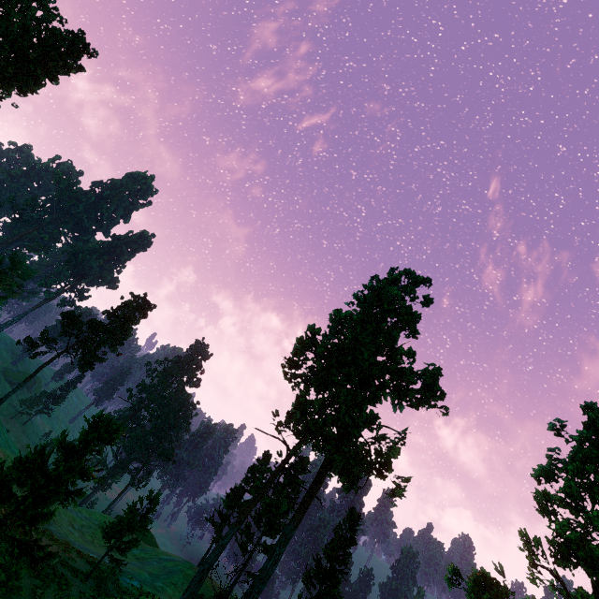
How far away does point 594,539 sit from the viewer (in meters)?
12.5

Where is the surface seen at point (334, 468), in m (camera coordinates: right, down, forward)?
(2.75, 13.22, 23.44)

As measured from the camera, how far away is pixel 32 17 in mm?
30375

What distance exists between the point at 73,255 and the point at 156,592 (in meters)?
76.0

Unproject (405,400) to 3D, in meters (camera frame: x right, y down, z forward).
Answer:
(9.55, 9.05, 26.94)

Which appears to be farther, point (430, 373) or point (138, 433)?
point (138, 433)

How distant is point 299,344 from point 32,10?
5864 centimetres

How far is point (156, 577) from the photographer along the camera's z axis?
30.6 meters

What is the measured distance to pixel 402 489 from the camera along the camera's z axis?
2148 cm

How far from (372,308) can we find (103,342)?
39.4m

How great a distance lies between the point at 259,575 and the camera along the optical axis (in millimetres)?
21844

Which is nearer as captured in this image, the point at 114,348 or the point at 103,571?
the point at 103,571

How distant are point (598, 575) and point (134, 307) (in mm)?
51519

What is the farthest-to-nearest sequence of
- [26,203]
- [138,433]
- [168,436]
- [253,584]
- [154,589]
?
[26,203] → [168,436] → [138,433] → [154,589] → [253,584]

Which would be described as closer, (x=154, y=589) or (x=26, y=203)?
(x=154, y=589)

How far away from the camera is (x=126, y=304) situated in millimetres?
45812

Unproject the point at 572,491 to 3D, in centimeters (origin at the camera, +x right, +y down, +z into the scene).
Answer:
(1039, 732, 1141)

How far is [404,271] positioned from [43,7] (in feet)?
210

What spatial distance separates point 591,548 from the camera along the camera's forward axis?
971cm

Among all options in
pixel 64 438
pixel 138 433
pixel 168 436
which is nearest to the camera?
pixel 64 438

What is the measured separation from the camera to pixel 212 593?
32062mm

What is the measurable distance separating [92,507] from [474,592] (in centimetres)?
8911

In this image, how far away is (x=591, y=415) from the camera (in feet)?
44.9
